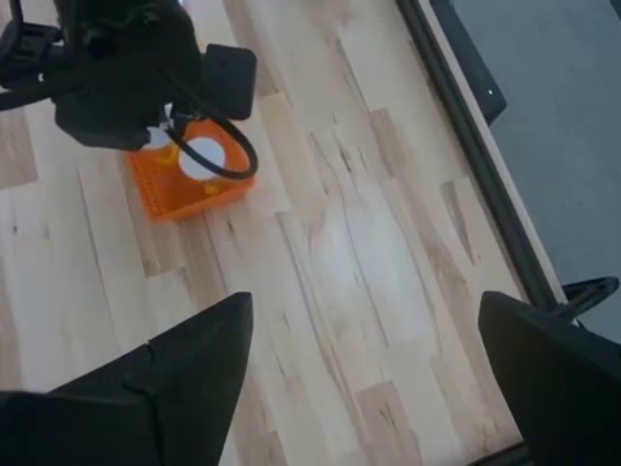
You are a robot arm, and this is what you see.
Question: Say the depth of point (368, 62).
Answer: 54.3 cm.

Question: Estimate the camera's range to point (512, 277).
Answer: 47.9 cm.

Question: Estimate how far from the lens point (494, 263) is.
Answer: 48.2 cm.

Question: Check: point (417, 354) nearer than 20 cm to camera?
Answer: No.

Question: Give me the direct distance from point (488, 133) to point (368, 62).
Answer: 17.8 cm.

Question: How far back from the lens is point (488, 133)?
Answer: 51.5 cm.

